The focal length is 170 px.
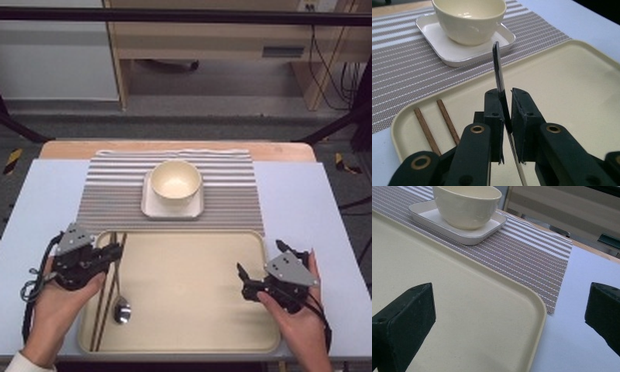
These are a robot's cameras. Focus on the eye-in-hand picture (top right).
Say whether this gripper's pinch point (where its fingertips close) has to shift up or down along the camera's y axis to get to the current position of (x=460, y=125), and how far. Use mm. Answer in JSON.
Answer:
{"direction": "down", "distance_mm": 32}

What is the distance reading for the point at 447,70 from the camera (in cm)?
25.9

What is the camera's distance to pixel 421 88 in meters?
0.229

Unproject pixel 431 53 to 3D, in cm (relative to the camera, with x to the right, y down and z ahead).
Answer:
(-10.9, -6.7, 27.8)

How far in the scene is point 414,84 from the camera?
0.232 m

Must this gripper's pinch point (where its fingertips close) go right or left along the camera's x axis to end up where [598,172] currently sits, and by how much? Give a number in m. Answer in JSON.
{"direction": "right", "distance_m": 0.026}

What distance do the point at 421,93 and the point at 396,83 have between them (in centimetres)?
4.0

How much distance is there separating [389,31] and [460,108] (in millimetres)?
215

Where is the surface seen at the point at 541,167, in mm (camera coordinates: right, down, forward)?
(20, 33, 74)

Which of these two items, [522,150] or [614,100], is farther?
[614,100]

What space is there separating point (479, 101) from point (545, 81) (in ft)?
0.381

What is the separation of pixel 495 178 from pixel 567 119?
128 mm

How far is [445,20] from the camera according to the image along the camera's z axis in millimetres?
247

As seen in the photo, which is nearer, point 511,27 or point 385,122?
point 385,122

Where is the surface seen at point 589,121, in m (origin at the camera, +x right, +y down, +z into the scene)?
(0.129, 0.039, 0.238)

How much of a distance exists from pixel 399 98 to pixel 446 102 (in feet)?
0.199

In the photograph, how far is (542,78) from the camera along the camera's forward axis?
0.278 metres

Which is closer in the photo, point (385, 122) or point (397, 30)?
point (385, 122)

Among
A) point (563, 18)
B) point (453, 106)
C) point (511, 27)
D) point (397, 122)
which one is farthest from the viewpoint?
point (563, 18)

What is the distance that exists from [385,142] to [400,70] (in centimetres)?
11.3

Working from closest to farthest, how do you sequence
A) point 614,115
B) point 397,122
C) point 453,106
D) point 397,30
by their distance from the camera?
point 397,122 → point 453,106 → point 614,115 → point 397,30

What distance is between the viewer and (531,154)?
82mm

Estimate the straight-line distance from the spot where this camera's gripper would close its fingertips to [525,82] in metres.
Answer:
0.159

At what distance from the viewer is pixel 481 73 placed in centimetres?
26.7

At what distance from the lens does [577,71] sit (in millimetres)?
305

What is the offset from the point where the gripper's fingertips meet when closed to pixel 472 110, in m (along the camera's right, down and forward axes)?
(-0.035, 0.015, 0.104)

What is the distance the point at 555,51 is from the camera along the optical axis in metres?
0.331
